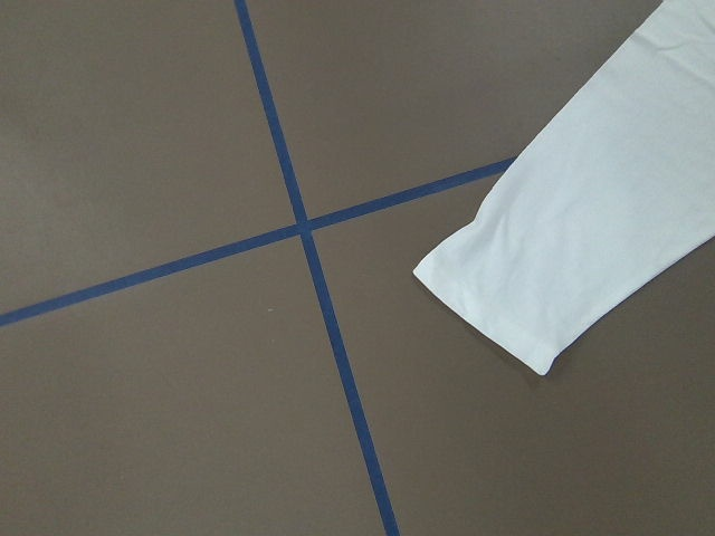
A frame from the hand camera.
the surface at (200, 434) depth (from camera): 0.415 meters.
estimated depth of the surface at (677, 266): 0.422 meters.
distance between the surface at (494, 183) and the surface at (677, 266): 0.162 meters.
measured depth of the surface at (494, 183): 0.443 meters.
range to the surface at (85, 228): 0.450 meters.
